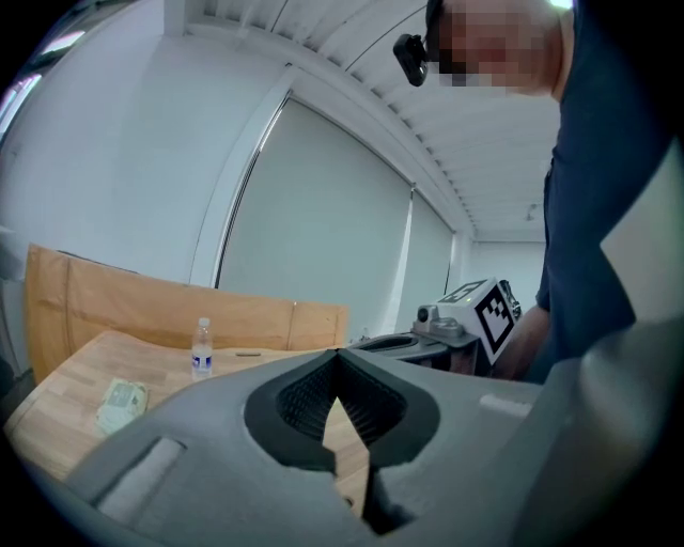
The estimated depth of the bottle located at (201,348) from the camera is 0.370 m.
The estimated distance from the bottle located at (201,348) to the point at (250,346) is 0.378 m.
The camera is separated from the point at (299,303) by 0.887 m.
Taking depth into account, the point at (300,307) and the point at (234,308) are 0.351 m apart.
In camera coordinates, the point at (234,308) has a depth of 0.675 m.
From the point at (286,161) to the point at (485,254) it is 4.301 m.
